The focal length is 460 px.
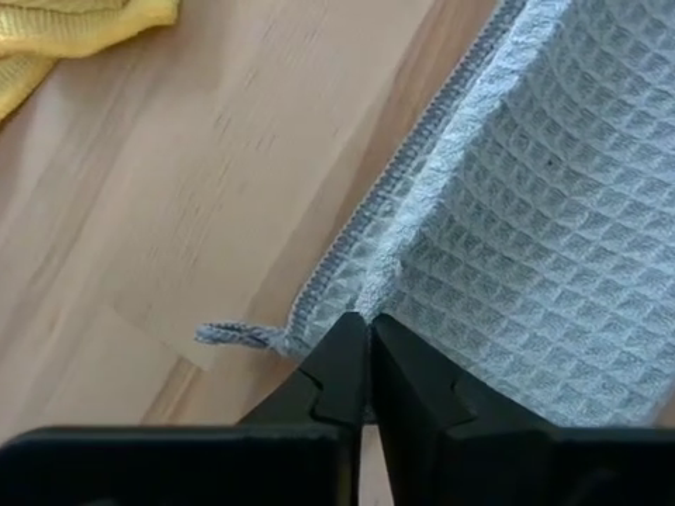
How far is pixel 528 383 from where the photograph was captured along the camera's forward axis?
137 mm

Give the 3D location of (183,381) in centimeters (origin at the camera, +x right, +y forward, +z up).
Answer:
(-5.4, 15.7, -4.5)

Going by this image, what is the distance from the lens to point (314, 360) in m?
0.078

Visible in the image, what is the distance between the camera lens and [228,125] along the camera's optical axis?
0.504ft

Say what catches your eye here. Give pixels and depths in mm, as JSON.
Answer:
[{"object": "grey towel", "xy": [556, 210], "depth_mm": 141}]

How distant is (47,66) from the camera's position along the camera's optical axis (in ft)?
0.517

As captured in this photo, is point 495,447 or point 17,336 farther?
point 17,336

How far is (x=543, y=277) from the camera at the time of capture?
0.460ft

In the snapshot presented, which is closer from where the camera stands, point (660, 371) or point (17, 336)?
point (660, 371)

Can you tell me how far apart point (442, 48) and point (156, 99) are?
97 mm

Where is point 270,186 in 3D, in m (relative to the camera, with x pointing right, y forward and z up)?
(-0.022, 0.152, 0.022)

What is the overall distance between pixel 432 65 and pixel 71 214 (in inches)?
5.30

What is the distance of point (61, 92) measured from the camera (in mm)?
160

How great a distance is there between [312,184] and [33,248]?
0.346ft

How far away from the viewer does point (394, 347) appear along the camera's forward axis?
3.30 inches

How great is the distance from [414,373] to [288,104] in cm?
10.7

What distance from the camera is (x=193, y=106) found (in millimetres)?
155
